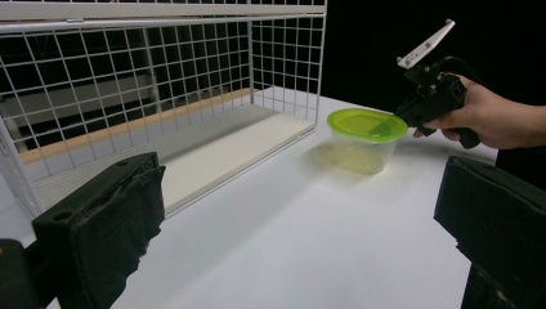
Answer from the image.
Are the camera and point x=44, y=161 separated by more than 700 millimetres? -> no
What's the z-distance of point x=94, y=157 from the camera? -> 383 millimetres, roughly.
What's the camera's distance to point x=308, y=108? -> Around 593 millimetres.
From this vantage point, how far off is point x=126, y=151? -> Somewhere near 398 millimetres.
Tell me how far into the scene point x=211, y=278 sits, measured from the camera. -> That's 234 millimetres.
From this vantage point, how far off is point x=157, y=242? -> I'd say 266 millimetres.
Can you tell how far point x=429, y=247 is from the camera? -> Its depth is about 268 millimetres.
